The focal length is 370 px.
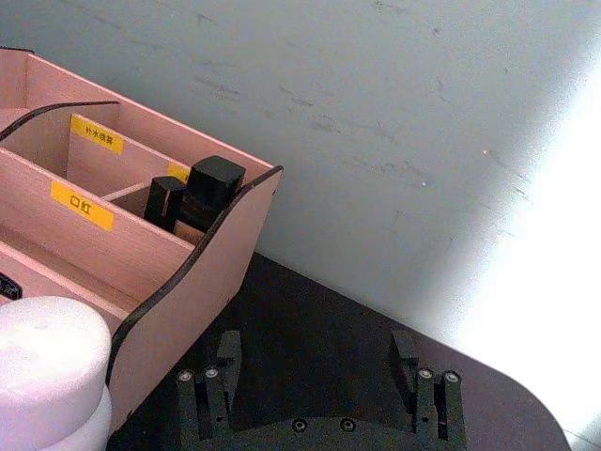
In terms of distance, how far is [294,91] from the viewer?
0.38 metres

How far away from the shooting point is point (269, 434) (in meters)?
0.10

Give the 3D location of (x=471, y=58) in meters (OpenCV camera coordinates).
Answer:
(0.156, -0.150, 0.329)

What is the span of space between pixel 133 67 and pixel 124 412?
369mm

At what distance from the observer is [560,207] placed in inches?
13.86

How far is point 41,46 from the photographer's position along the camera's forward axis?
0.45 meters

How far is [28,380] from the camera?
8.8cm

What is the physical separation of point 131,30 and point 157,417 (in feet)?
1.29

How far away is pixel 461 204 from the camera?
377 mm

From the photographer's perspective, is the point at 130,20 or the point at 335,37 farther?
the point at 130,20

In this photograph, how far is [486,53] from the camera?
1.063 feet

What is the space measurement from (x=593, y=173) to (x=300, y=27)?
30.6 cm

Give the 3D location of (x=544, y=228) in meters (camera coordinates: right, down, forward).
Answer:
(0.243, 0.003, 0.363)

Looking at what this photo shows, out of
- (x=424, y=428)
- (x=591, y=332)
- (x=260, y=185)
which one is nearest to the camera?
(x=424, y=428)

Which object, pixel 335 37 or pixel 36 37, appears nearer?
pixel 335 37

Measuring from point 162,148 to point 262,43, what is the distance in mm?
149

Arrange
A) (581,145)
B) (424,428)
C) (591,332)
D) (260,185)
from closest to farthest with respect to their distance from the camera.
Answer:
1. (424,428)
2. (260,185)
3. (581,145)
4. (591,332)

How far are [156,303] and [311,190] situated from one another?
255 millimetres

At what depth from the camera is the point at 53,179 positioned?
24.0 cm

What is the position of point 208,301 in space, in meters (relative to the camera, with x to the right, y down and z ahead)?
(-0.069, 0.058, 0.286)

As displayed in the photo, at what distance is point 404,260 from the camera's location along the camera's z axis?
41.5 centimetres

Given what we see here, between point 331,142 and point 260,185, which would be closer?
point 260,185

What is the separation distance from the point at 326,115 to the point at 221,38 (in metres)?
0.14
